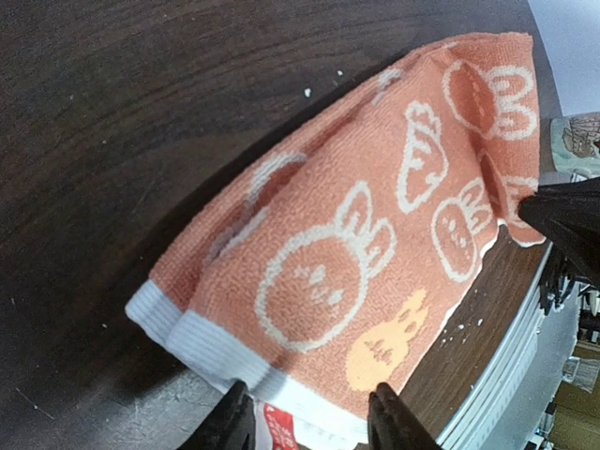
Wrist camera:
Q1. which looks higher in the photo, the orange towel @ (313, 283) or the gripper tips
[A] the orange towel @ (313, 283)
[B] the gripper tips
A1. [A]

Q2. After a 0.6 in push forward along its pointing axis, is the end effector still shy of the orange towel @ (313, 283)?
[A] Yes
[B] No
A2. [A]

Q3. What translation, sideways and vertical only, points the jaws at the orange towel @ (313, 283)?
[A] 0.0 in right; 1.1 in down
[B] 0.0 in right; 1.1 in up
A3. [B]

